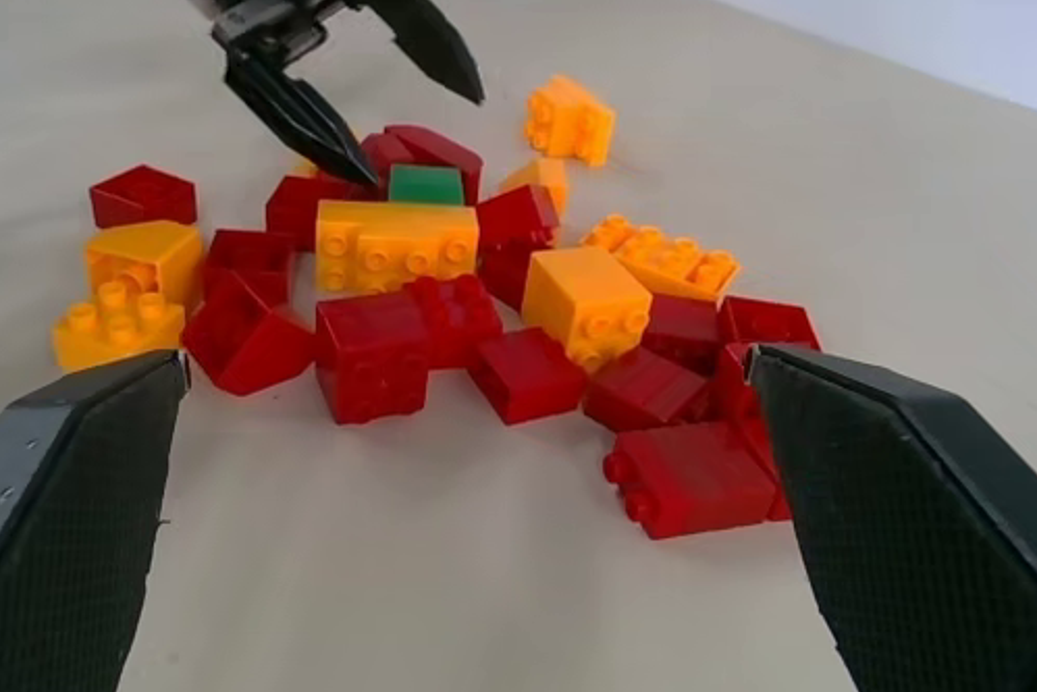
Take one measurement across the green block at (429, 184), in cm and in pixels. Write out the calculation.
True span ~ 3.1 cm
Edges: (390, 182), (462, 186)
Span in pixels = sqrt((462 - 390)**2 + (186 - 182)**2) = 72 px
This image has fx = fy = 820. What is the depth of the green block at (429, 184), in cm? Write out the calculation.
Depth = focal length * true span / span in pixels = 820 * 3.1 / 72 = 35.3 cm
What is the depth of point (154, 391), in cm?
9.1
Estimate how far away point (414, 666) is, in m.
0.197
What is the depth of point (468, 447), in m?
0.262
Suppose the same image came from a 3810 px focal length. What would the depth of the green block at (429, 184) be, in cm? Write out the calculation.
Depth = focal length * true span / span in pixels = 3810 * 3.1 / 72 = 164.0 cm
